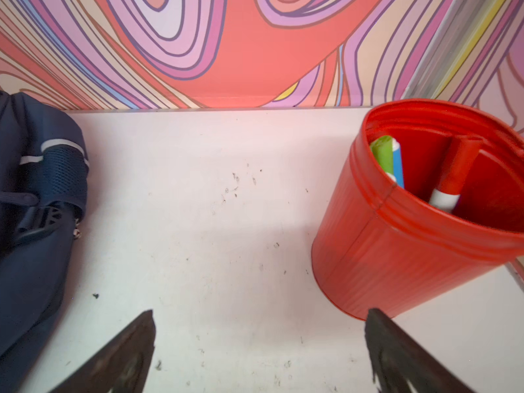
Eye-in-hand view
- In order to align with the red cup @ (435, 220), should the arm translate left or right?
- right
- In order to align with the backpack @ (9, 204), should the arm translate left or right?
- left
- if the hand moves 1 centimetre straight ahead, does it still fall short of the red cup @ (435, 220)
- yes
- Homework: in the wrist camera image, how far above or below the gripper axis is the red cup @ (435, 220)? In cm, please.
- up: 3.1 centimetres
- how much further forward from the fingertips to the backpack @ (9, 204)
In cm, please.
- 11.6 centimetres
